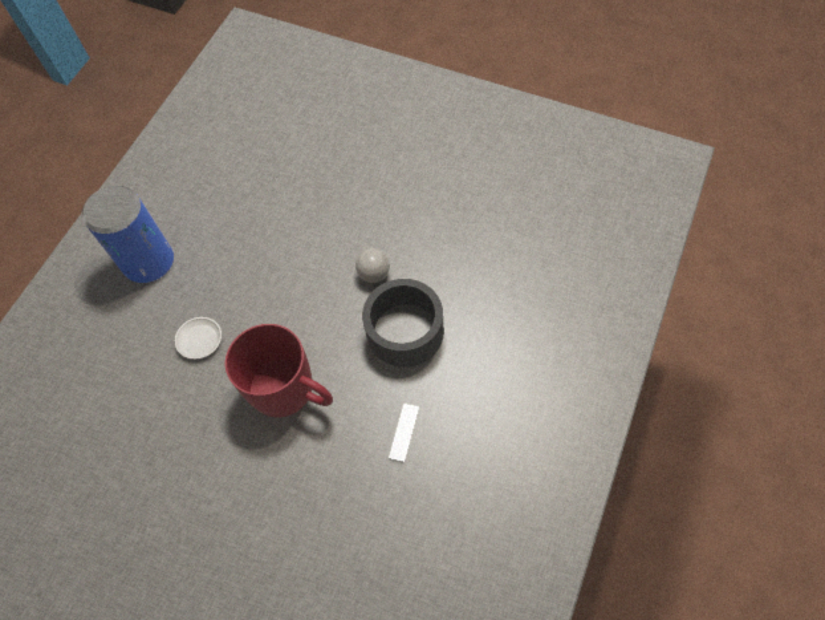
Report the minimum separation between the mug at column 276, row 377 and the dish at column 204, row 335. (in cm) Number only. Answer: 5.5
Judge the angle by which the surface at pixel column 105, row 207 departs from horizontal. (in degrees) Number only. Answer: 0
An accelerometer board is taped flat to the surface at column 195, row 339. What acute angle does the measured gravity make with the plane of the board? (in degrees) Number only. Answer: 90
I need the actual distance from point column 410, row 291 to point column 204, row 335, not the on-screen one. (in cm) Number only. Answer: 25.7
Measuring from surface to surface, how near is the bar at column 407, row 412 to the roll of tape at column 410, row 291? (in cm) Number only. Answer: 4.8
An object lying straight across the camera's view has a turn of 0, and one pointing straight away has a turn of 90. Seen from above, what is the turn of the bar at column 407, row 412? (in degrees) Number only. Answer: 75
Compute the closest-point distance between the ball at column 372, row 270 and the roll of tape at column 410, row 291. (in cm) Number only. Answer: 2.3
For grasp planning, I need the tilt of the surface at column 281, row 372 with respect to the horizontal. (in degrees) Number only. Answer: 0
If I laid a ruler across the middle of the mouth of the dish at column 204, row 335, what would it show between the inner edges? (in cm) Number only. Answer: 5.2
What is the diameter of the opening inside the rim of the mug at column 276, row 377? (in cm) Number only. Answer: 8.1
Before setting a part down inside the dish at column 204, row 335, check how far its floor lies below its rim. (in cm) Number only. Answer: 0.7
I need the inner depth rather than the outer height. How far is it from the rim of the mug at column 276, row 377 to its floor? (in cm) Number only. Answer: 8.3
